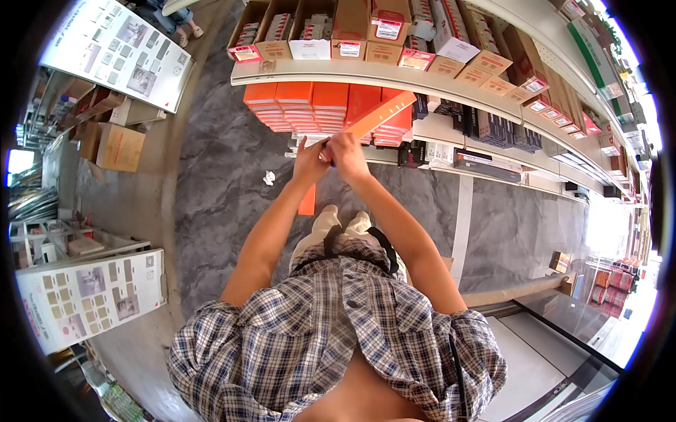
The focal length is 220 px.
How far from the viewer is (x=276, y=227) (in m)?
0.432

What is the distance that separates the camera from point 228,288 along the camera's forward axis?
28.9 centimetres

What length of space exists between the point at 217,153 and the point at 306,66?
136.2cm

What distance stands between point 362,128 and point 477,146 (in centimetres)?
74.7

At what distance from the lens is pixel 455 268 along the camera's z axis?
1.488 meters

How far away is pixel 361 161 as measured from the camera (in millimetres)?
478

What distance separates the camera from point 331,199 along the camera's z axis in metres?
1.483

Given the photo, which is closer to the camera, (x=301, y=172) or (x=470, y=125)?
(x=301, y=172)

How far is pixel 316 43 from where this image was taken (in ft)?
1.319

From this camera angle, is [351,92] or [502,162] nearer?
[351,92]

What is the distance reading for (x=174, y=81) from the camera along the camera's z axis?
1.340m

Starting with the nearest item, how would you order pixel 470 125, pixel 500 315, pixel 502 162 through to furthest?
1. pixel 470 125
2. pixel 502 162
3. pixel 500 315

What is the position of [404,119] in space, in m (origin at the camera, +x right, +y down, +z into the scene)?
(0.224, -0.281, 0.658)

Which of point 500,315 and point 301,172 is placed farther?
point 500,315

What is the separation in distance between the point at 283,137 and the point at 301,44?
1086 millimetres

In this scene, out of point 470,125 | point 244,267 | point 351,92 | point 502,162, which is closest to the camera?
point 244,267

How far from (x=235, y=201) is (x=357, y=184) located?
1.249m

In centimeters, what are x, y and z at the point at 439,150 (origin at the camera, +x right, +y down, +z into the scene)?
(59.9, -30.7, 113.3)

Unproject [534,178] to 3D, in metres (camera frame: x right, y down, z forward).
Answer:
(1.839, -0.232, 1.362)

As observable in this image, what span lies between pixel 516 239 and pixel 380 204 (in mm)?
1984

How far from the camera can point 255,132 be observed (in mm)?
1499

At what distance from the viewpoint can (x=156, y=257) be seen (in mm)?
1426

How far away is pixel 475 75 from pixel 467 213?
130.3 centimetres
